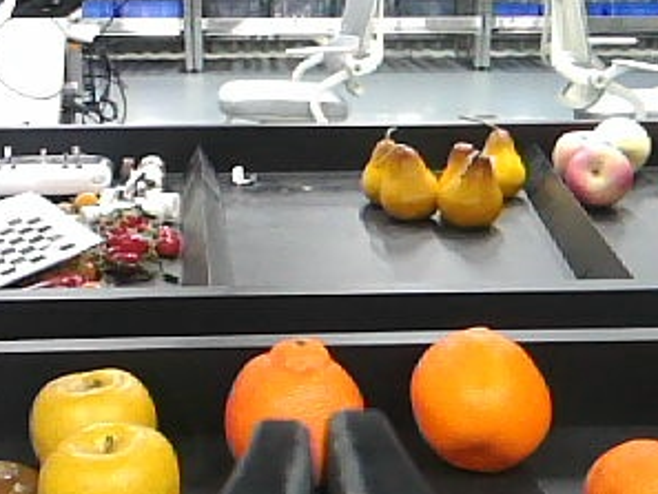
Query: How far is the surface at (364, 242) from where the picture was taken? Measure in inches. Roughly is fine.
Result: about 49 inches
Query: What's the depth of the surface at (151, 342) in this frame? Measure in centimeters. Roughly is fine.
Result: about 79 centimeters
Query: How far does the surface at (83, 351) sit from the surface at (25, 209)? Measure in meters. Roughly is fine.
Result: about 0.45 meters
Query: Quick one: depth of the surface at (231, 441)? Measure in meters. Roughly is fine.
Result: about 0.72 meters
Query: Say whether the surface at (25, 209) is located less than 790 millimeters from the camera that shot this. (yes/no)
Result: no
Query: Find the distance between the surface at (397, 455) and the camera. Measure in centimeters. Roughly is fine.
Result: about 10 centimeters
